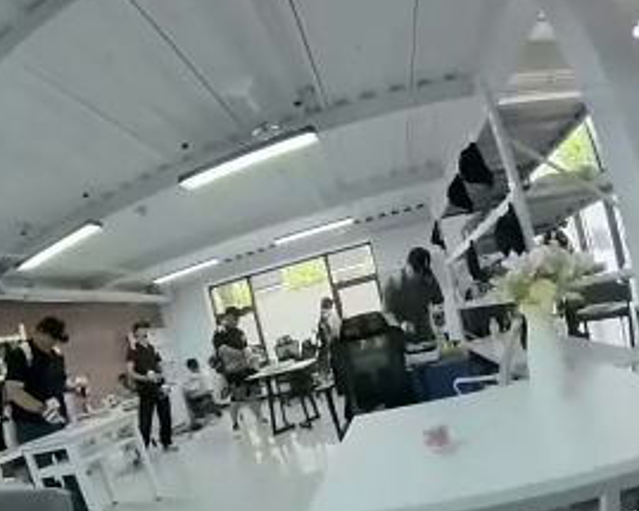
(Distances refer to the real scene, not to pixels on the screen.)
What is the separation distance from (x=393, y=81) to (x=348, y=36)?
68.8 cm

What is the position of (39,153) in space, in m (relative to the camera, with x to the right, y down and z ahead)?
(-2.093, -0.885, 2.448)

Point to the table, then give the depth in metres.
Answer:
(568,436), 0.490 metres

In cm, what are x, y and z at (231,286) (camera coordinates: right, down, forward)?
(-110.1, 36.0, 448.0)

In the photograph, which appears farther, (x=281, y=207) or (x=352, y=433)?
(x=281, y=207)

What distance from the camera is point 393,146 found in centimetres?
401.4

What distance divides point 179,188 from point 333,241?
6.301 ft

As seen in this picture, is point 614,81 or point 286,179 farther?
point 286,179

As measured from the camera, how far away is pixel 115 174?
314.7cm

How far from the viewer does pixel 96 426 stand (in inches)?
81.37

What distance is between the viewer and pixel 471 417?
0.74m

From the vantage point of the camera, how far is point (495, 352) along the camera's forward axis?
2266mm

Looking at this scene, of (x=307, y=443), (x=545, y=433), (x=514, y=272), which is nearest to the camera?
(x=545, y=433)

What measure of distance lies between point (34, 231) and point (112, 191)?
110.8cm

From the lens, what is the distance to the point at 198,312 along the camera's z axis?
14.967ft

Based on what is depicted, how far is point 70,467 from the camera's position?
1826 mm

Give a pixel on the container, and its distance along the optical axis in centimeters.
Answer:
[435, 436], 55.4 centimeters

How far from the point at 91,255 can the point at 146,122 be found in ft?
7.74

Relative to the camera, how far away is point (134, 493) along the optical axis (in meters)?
2.60
